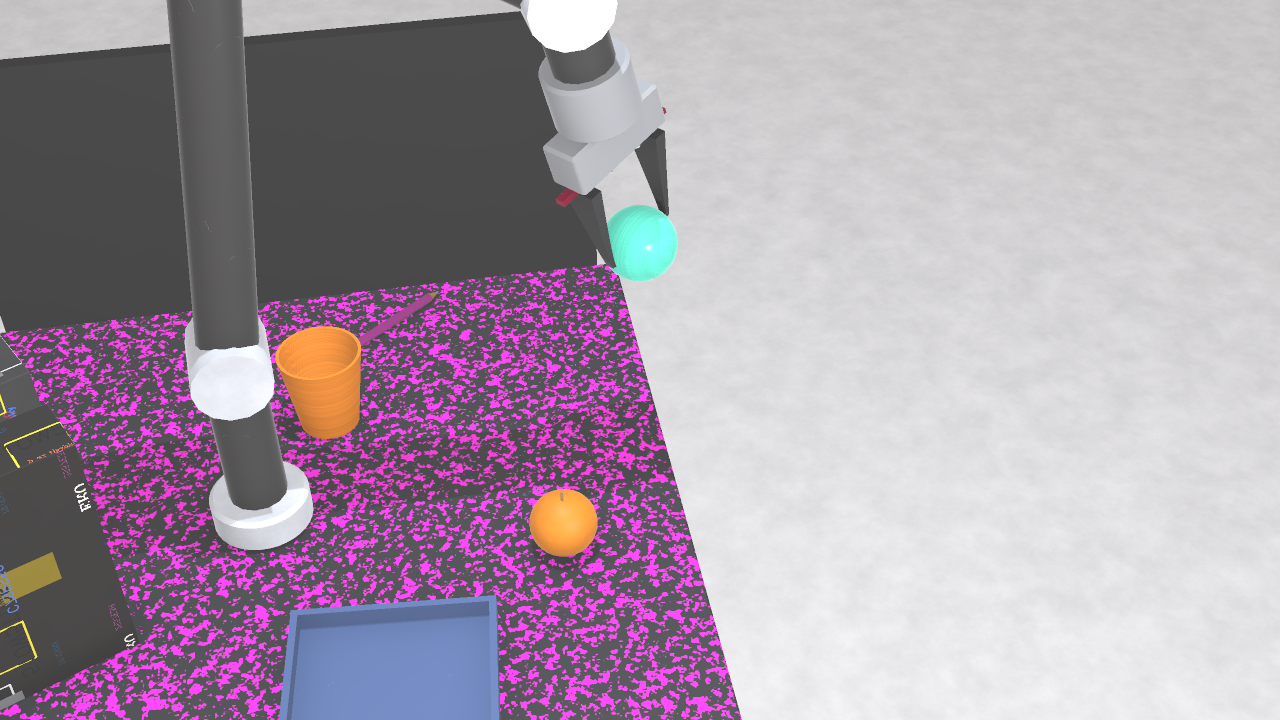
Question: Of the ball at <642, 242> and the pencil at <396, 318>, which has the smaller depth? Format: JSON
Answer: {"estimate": "ball"}

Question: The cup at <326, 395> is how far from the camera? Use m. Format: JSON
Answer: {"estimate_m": 1.48}

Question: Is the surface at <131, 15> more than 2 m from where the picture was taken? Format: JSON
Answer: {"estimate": true}

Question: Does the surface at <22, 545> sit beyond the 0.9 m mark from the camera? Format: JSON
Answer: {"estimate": true}

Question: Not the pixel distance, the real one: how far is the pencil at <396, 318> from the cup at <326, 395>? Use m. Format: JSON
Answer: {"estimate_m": 0.20}

